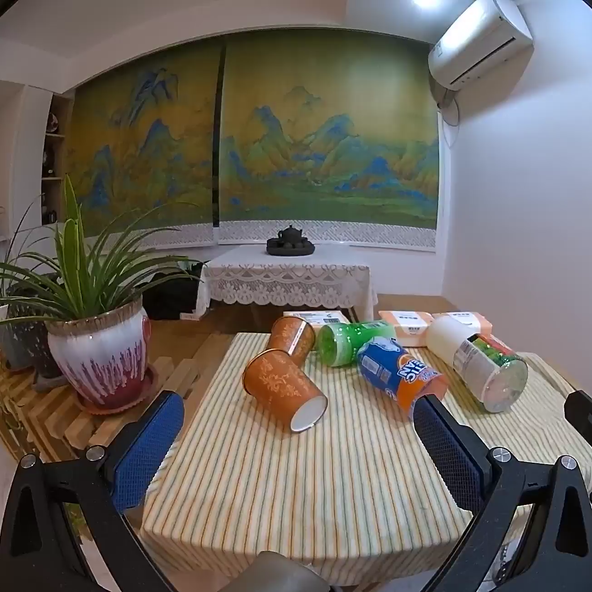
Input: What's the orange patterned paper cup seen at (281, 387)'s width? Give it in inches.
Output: 2.2in
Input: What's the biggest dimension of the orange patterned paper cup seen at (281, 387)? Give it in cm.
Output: 10.3cm
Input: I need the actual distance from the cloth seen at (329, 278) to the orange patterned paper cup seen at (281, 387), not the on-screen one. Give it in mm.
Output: 889mm
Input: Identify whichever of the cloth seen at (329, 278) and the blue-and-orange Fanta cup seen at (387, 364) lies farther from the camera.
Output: the cloth
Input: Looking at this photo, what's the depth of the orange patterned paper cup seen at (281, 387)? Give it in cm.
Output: 29.3cm
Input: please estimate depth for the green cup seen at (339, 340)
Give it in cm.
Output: 40.1cm
